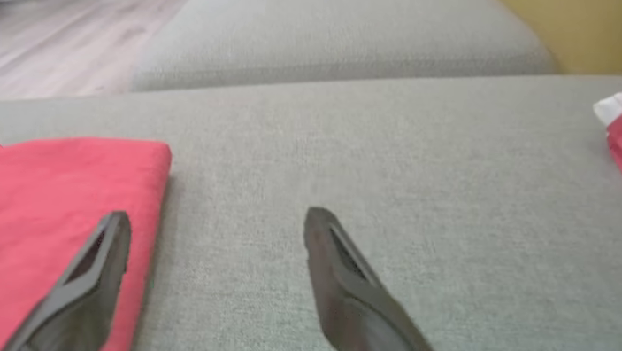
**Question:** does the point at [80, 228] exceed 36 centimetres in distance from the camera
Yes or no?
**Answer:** no

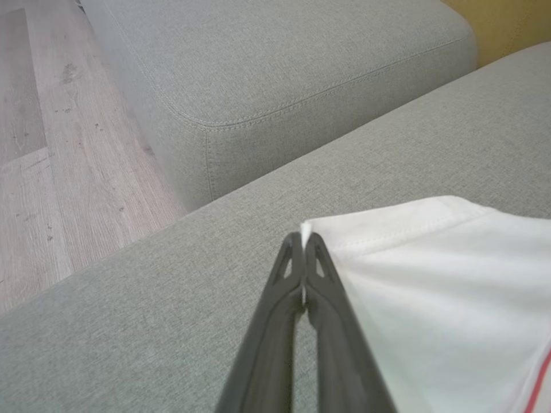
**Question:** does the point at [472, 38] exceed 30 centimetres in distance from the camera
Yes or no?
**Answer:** yes

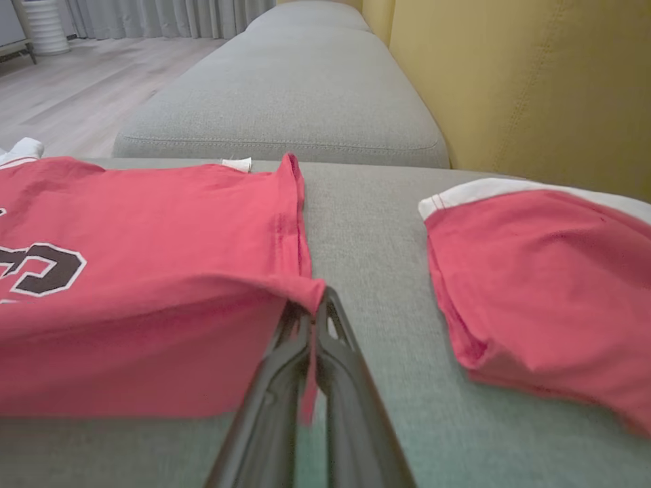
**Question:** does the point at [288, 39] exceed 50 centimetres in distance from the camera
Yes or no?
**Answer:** yes

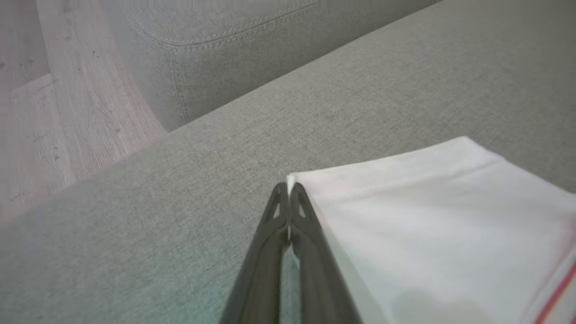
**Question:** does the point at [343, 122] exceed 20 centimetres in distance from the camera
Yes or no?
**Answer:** no

